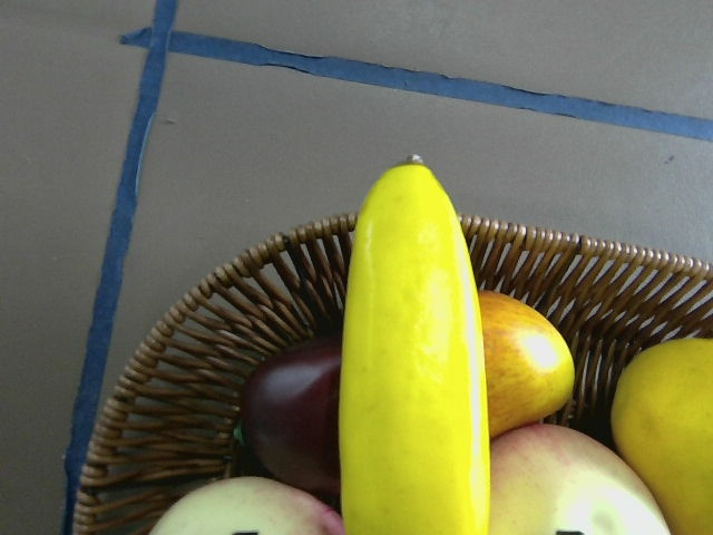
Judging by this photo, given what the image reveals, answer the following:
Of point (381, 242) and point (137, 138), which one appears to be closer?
point (381, 242)

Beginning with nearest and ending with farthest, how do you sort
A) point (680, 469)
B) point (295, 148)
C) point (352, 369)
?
1. point (352, 369)
2. point (680, 469)
3. point (295, 148)

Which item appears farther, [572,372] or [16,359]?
[16,359]

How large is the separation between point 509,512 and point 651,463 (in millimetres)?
54

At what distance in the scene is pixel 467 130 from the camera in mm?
239

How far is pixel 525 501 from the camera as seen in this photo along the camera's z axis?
0.157 metres

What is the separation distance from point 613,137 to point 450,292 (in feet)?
0.518

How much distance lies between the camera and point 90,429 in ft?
0.729

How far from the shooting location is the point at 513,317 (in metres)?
0.181

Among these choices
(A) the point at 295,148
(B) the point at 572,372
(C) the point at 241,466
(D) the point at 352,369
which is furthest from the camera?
(A) the point at 295,148

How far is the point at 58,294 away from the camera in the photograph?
0.743ft

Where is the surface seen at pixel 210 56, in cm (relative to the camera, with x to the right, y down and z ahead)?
(-6.8, -9.6, 23.7)

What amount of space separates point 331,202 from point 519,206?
87 millimetres

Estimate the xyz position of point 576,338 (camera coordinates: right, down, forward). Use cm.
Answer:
(9.4, 3.1, 22.2)

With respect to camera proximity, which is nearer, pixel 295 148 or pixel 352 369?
pixel 352 369

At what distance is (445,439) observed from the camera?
12.4 centimetres

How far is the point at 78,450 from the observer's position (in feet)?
0.726

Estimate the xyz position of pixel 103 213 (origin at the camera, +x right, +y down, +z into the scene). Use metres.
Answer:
(-0.114, -0.023, 0.230)

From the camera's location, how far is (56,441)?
0.222 m

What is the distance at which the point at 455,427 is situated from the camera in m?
0.125

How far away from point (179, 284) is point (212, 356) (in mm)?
45

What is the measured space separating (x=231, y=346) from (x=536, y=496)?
0.120 m

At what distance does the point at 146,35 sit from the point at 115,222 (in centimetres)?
8.8
